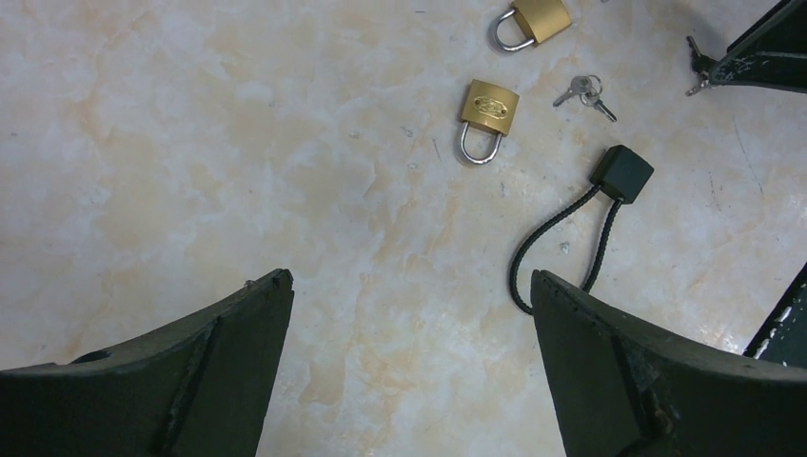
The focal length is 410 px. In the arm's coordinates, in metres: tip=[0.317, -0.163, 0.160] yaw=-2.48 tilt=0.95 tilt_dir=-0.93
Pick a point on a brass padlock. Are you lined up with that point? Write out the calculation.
Brass padlock: pixel (488, 109)
Where the gripper would land if it went straight down: (404, 271)
Error right in the picture ≈ 0.059 m
Error up in the picture ≈ 0.115 m
Picture right, in the arm's axes = (cos(yaw), sin(yaw)) = (cos(-2.48), sin(-2.48)) = (-0.789, -0.614)
Picture up, in the arm's axes = (-sin(yaw), cos(yaw)) = (0.614, -0.789)
Move = error right · picture right + error up · picture up = 0.059 · (-0.789, -0.614) + 0.115 · (0.614, -0.789) = (0.024, -0.127) m
Target = tip + move = (0.317, -0.163) + (0.024, -0.127) = (0.341, -0.290) m
Length of the move = √(0.024² + (-0.127)²) = 0.129 m
Lined up (within 0.02 m)? 0.129 ≥ 0.02, so no
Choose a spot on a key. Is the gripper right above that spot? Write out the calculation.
Key: pixel (580, 81)
Where the gripper would land if it went straight down: (404, 271)
Error right in the picture ≈ 0.134 m
Error up in the picture ≈ 0.144 m
Picture right, in the arm's axes = (cos(yaw), sin(yaw)) = (cos(-2.48), sin(-2.48)) = (-0.789, -0.614)
Picture up, in the arm's axes = (-sin(yaw), cos(yaw)) = (0.614, -0.789)
Move = error right · picture right + error up · picture up = 0.134 · (-0.789, -0.614) + 0.144 · (0.614, -0.789) = (-0.017, -0.196) m
Target = tip + move = (0.317, -0.163) + (-0.017, -0.196) = (0.300, -0.359) m
Length of the move = √((-0.017)² + (-0.196)²) = 0.197 m
Lined up (within 0.02 m)? 0.197 ≥ 0.02, so no
